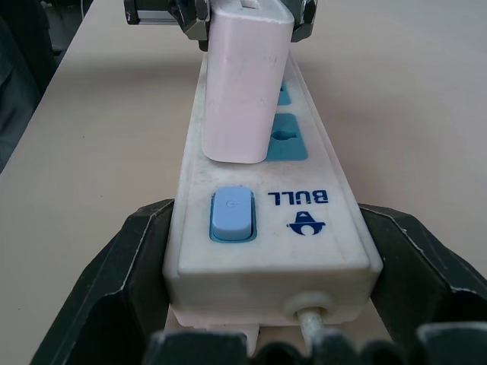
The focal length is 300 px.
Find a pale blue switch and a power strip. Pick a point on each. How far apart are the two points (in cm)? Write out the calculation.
Pale blue switch: pixel (232, 201), depth: about 8.3 cm
Power strip: pixel (308, 255), depth: about 7.3 cm
Offset in the image plane: about 2.3 cm
Depth offset = 8.3 - 7.3 = 1.0 cm
Distance = sqrt(offset in the image plane^2 + depth offset^2) = sqrt(2.3^2 + 1.0^2) = 2.5 cm
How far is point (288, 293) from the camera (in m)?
0.076
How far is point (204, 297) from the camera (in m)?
0.076
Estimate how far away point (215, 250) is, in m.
0.075
